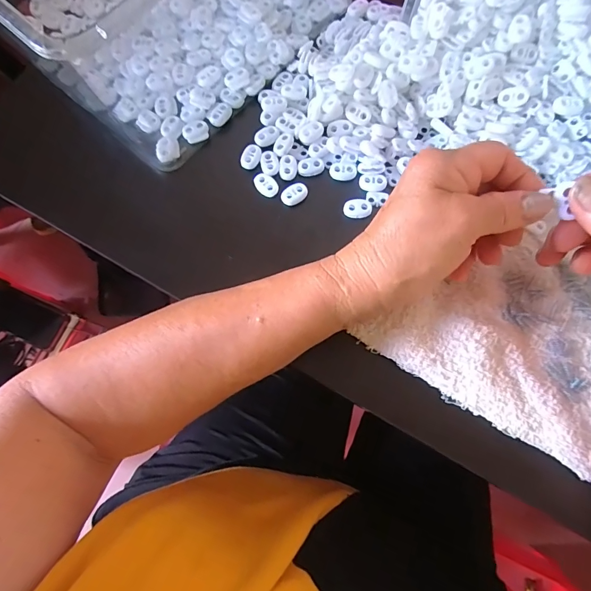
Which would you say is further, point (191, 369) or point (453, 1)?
point (453, 1)

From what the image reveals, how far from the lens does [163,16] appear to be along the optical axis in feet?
1.174

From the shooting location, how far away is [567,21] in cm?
30.0

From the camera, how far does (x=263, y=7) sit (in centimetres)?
35.7

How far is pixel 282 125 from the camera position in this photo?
0.334 metres

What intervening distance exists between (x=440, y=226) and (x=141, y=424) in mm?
218

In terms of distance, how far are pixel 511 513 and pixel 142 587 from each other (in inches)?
38.14

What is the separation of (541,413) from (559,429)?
0.013 metres

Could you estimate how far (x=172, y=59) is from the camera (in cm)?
34.7

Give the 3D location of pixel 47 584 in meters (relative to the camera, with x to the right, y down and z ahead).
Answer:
(-0.114, 0.133, 0.176)

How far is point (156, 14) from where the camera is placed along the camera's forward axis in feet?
1.162

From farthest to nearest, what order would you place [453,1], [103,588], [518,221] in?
[453,1], [518,221], [103,588]

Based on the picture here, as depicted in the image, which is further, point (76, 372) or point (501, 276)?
point (501, 276)

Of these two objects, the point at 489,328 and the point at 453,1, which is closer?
the point at 489,328

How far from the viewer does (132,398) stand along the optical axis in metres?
0.232

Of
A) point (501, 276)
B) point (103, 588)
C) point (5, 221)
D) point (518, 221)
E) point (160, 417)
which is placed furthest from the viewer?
point (5, 221)

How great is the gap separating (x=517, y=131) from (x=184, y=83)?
28.9 centimetres

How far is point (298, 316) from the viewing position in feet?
0.737

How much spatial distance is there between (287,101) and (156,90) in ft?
0.390

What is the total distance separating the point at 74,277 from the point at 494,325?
113.1cm

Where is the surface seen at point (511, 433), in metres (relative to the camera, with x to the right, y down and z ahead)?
(0.145, 0.093, 0.258)

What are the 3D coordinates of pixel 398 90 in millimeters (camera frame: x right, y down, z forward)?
(87, -174, 325)

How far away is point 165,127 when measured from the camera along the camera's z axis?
1.082ft
